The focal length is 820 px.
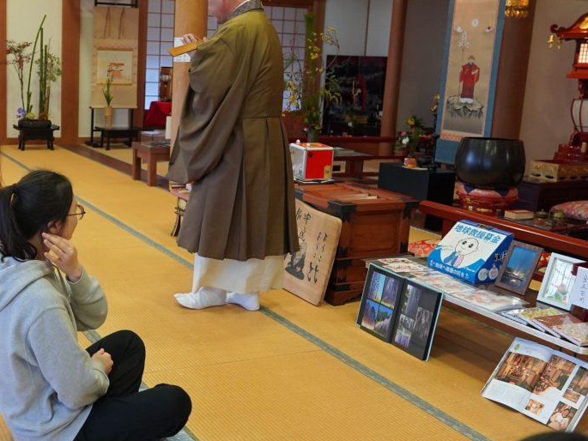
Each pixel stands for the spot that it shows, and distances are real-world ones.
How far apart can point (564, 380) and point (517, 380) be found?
180 millimetres

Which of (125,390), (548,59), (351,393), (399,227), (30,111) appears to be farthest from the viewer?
(30,111)

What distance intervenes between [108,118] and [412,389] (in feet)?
27.4

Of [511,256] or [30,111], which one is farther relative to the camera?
[30,111]

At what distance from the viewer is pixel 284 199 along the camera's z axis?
3.94 metres

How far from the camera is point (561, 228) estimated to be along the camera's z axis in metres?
4.90

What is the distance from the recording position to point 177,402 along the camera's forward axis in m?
2.36

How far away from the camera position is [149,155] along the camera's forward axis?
24.4 ft

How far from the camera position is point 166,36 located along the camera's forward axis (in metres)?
11.6

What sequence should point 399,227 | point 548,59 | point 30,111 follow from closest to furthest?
point 399,227, point 548,59, point 30,111

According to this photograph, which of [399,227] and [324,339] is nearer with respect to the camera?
[324,339]

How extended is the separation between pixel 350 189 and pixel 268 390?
181 centimetres

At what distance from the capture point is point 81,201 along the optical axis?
6.61m

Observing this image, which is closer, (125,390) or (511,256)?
(125,390)

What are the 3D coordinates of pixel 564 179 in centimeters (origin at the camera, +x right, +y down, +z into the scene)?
(211, -32, 637)

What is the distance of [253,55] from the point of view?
3745 millimetres

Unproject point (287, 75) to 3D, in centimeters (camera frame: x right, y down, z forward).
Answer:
(-9, -181, 1019)

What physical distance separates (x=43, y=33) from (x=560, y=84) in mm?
6348

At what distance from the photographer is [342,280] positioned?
13.7 ft

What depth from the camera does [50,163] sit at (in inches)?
348

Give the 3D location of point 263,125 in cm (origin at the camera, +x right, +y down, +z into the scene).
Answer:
(-14, -44, 383)

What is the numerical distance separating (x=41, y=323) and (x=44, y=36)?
359 inches

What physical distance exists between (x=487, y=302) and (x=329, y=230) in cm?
111
